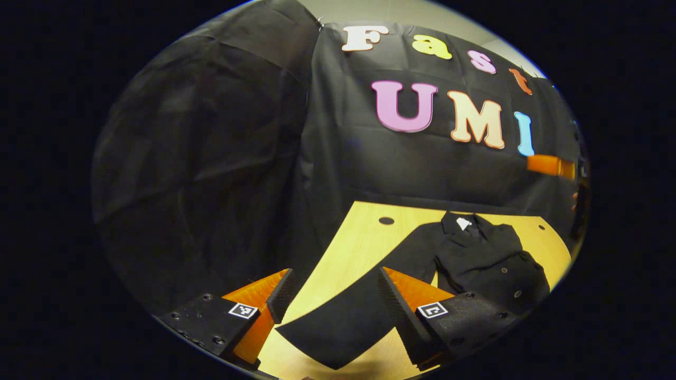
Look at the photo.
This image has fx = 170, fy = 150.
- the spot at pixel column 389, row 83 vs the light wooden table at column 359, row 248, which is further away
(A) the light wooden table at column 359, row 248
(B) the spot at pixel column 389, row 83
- B
